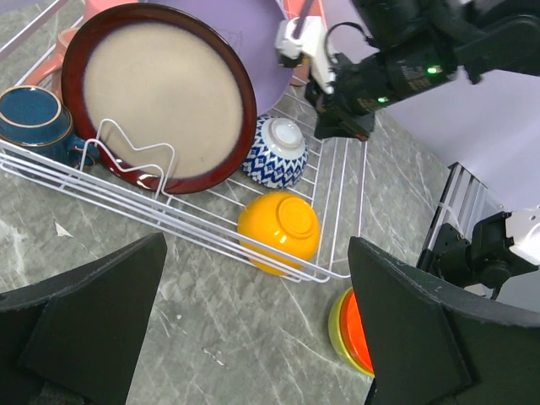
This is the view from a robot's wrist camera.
Which sideways direction, as seen in the image, moves the gripper toward the lime bowl near (336, 325)? -> right
Looking at the picture, are the fingertips to the right or to the left of the orange-yellow bowl near (278, 229)? -> left
On screen, must the orange-yellow bowl near (278, 229) move down or up to reach the lime bowl near (336, 325)? -> down
Would the gripper's fingertips be past the lime bowl near (336, 325) after a 3.7 centimeters push forward? True or false? -> false
